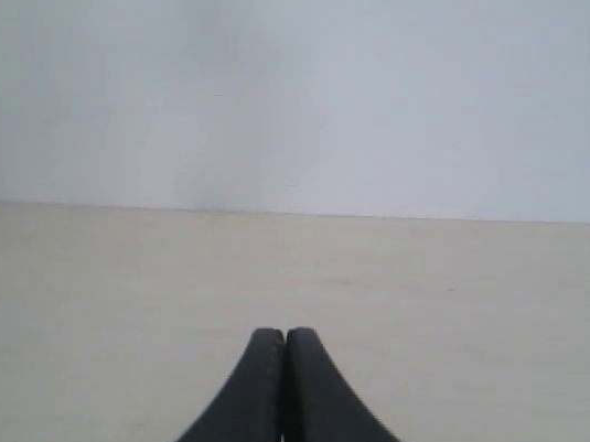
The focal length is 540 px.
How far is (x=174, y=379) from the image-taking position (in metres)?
0.50

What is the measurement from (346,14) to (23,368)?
0.48 m

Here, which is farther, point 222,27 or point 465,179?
point 465,179

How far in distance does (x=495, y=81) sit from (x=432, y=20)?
9.5 cm

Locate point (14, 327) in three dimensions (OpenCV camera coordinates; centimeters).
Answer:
(-28.9, 11.0, 56.0)

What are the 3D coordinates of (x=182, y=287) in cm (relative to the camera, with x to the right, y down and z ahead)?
(-12.7, 7.4, 60.9)

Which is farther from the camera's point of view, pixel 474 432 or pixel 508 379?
pixel 508 379

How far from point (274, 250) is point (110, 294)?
195mm

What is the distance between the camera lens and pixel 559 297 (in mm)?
581

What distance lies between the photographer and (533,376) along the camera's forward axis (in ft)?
1.61

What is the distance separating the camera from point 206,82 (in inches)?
25.32

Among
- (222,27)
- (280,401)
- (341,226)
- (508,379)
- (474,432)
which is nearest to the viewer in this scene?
(280,401)

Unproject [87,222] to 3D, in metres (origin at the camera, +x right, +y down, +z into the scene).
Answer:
(-0.281, 0.001, 0.733)

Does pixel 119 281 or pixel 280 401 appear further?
pixel 119 281

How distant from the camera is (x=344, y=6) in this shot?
571 mm

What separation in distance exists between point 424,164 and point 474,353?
0.24 m

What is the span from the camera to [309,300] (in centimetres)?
58.6

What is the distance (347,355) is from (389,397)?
5.9 centimetres

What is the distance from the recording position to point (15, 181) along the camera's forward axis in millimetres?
767

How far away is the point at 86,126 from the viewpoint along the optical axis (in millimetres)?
701

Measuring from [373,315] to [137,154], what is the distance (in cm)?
37.4

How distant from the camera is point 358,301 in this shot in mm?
582

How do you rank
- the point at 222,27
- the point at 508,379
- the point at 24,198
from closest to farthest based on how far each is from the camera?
the point at 508,379
the point at 222,27
the point at 24,198
